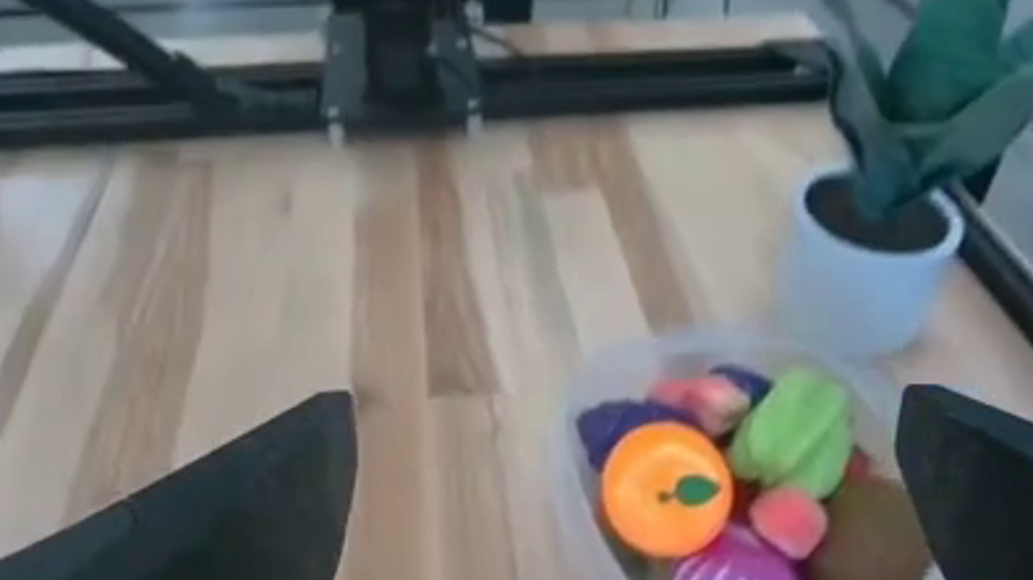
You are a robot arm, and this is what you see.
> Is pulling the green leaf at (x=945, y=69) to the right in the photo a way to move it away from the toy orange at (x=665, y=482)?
yes
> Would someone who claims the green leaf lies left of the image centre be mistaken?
yes
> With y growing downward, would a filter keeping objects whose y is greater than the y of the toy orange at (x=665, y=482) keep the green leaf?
no
